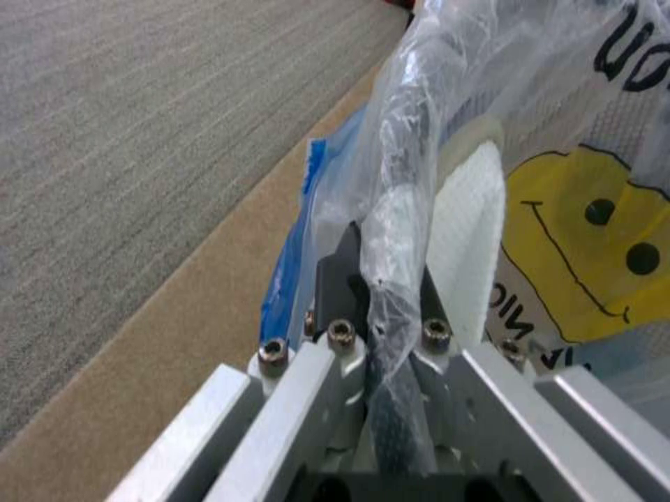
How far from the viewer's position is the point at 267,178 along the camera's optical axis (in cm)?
65.2

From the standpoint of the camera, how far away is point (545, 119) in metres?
0.17

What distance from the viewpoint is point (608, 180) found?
17.8 cm

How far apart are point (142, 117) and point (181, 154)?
121 mm

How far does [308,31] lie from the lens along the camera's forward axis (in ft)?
3.37

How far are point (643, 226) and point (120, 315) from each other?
549 millimetres

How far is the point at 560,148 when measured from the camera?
17.8 cm

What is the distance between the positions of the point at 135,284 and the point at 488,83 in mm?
506

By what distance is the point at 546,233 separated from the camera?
0.21 m

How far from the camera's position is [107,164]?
60.8 cm

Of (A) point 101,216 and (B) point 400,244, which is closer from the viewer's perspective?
(B) point 400,244

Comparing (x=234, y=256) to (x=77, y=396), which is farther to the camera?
(x=234, y=256)

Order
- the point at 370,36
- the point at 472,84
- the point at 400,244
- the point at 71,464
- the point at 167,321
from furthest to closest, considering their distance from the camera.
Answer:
the point at 370,36, the point at 167,321, the point at 71,464, the point at 472,84, the point at 400,244

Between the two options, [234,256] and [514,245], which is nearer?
[514,245]

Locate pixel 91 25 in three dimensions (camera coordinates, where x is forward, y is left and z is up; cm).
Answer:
(83.9, 60.3, 43.1)

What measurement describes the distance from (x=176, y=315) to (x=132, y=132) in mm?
351

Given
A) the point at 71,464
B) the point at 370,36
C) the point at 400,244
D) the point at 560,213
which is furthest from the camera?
the point at 370,36

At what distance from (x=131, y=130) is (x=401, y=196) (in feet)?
2.35

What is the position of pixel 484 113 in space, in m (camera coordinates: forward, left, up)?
(0.155, -0.069, 0.049)

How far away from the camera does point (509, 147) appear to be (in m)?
0.17

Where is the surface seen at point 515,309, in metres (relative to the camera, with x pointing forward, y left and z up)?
(0.240, -0.129, -0.029)

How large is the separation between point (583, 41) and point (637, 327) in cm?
12.4

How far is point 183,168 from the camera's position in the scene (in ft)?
2.08
